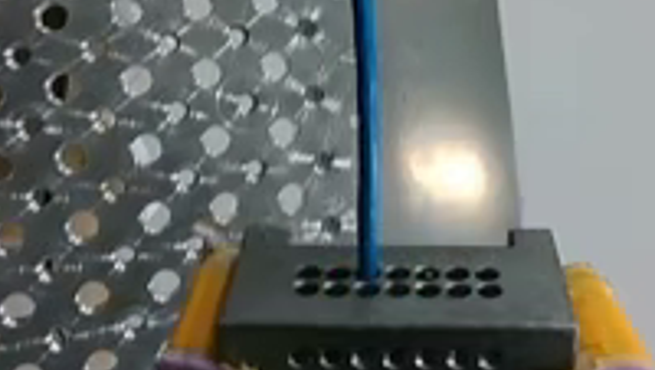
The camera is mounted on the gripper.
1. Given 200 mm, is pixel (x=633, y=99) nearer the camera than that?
No
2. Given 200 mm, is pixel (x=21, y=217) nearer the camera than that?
No
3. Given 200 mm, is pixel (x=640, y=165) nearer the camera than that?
No
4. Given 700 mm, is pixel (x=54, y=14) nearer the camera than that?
Yes
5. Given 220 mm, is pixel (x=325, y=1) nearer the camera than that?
No
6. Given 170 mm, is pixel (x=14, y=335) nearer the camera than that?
No
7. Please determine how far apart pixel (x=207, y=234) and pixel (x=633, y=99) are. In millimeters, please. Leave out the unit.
145
